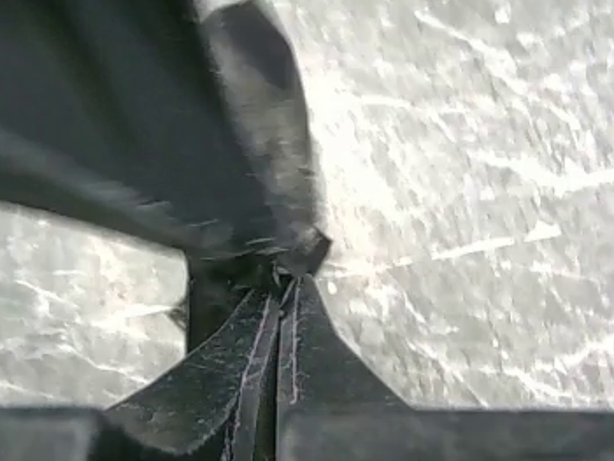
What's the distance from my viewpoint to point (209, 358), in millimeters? 97
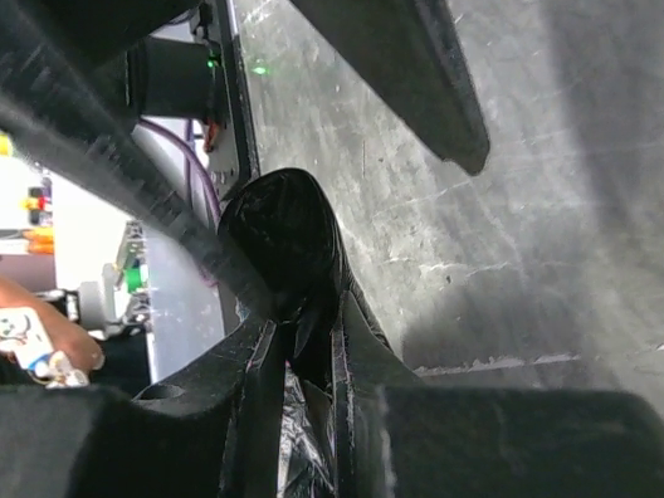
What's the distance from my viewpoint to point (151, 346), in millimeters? 796
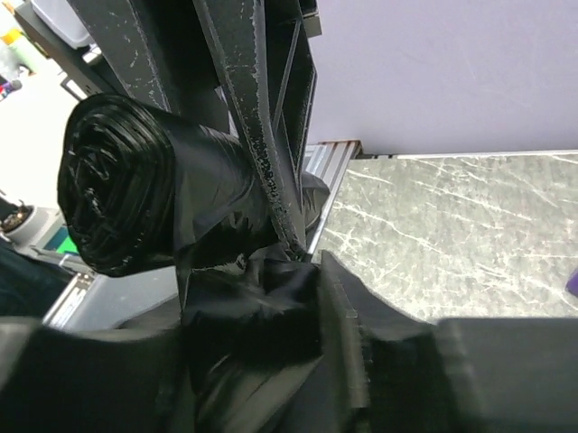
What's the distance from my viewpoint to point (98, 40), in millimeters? 92
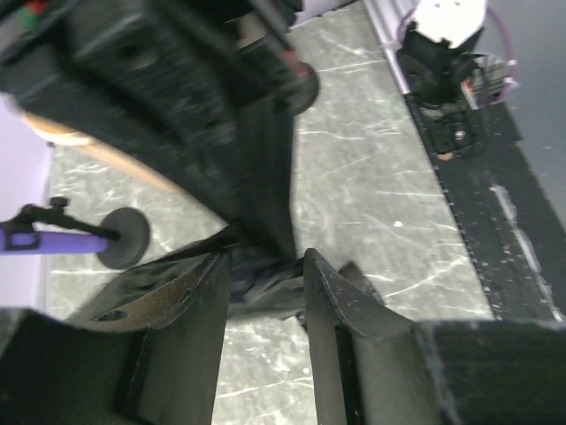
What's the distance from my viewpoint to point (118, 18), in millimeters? 77
